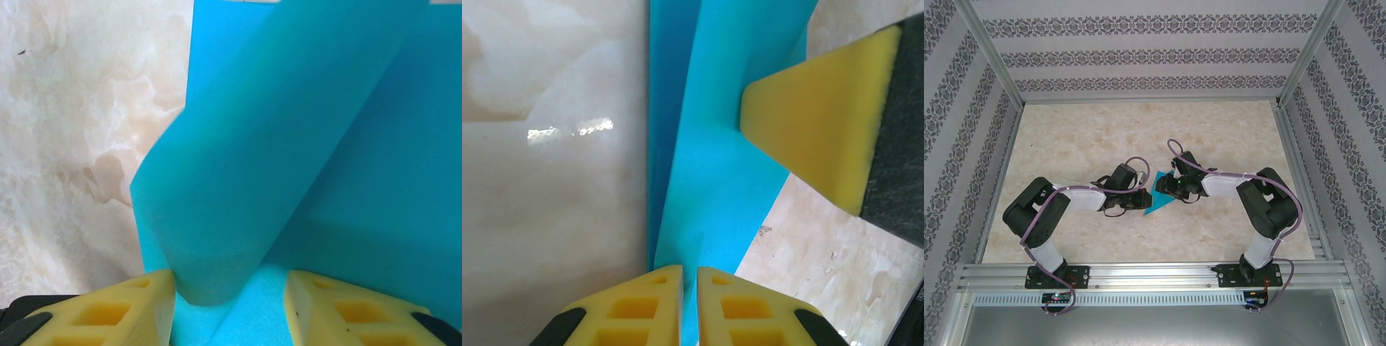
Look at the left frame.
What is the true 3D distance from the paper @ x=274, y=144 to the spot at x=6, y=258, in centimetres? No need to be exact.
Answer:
35 centimetres.
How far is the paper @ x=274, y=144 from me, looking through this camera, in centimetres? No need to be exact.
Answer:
8 centimetres.
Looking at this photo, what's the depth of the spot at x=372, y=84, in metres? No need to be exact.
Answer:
0.06 metres.
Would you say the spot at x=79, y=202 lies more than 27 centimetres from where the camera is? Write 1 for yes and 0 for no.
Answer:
0
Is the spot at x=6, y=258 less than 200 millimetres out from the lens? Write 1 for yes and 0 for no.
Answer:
0
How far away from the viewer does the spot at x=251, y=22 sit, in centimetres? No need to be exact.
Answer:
8 centimetres.
